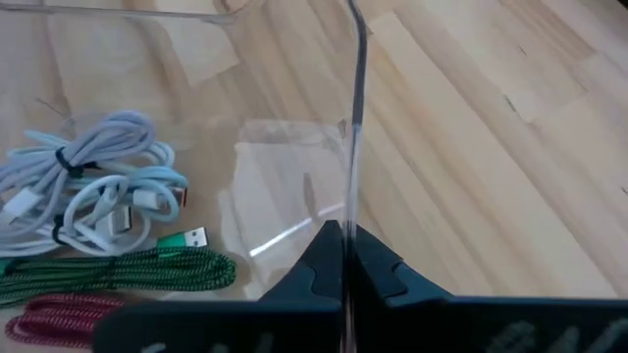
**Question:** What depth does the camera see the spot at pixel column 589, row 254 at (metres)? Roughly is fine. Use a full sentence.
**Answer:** Relative to the camera, the spot at pixel column 589, row 254 sits at a depth of 0.17 metres.

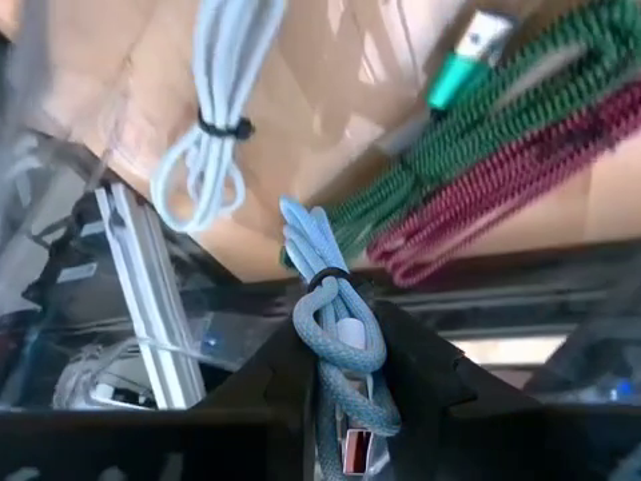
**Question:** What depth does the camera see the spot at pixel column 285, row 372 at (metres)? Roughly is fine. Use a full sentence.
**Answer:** Relative to the camera, the spot at pixel column 285, row 372 sits at a depth of 0.07 metres.

